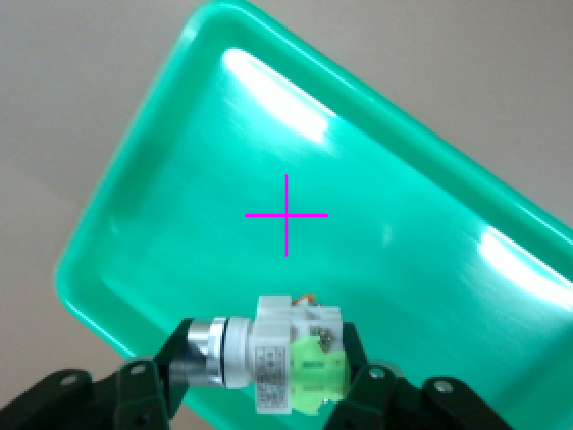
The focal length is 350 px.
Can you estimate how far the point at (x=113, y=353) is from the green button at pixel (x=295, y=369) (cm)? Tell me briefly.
Around 22.8 centimetres, point to point.
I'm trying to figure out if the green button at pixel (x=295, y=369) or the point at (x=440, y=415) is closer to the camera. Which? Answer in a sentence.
It looks like the point at (x=440, y=415) is nearer.
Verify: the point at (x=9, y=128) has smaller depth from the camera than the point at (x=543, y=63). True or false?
false
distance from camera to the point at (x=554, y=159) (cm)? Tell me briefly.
Estimated at 21.2 centimetres.
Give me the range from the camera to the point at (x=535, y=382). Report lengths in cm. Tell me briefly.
About 22.7 centimetres.
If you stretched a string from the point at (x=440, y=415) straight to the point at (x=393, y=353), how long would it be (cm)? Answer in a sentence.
I get 16.1 centimetres.
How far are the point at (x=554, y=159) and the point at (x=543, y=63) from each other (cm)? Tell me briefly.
Estimated: 5.7 centimetres.
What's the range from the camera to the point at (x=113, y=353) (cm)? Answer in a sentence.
It's about 29.2 centimetres away.
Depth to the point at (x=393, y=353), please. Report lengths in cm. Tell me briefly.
Around 24.9 centimetres.
